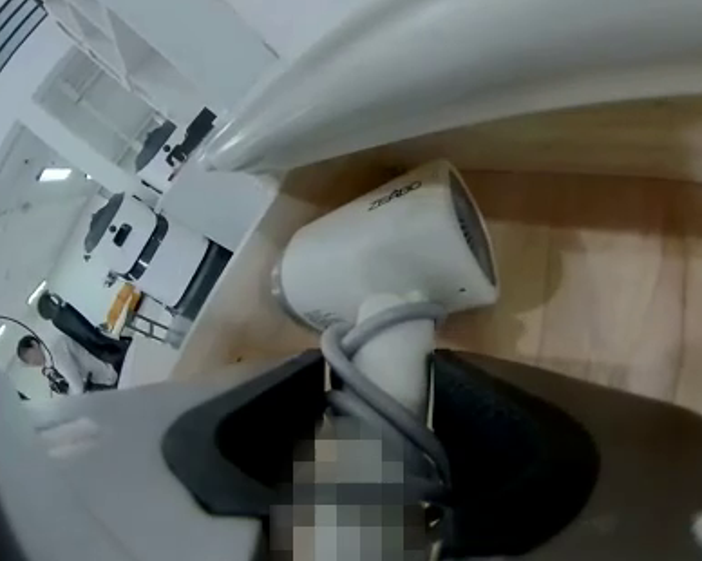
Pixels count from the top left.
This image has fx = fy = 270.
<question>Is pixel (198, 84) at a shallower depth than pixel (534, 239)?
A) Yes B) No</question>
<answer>B</answer>
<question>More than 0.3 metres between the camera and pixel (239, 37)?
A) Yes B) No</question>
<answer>A</answer>
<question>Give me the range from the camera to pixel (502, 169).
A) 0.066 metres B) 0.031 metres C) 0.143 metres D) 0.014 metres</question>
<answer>C</answer>
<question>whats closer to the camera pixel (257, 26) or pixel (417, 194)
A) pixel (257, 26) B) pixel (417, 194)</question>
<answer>B</answer>
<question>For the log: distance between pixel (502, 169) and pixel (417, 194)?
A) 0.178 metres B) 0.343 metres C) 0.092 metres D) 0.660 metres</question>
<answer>C</answer>
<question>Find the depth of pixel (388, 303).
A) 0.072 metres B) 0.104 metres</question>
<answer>B</answer>
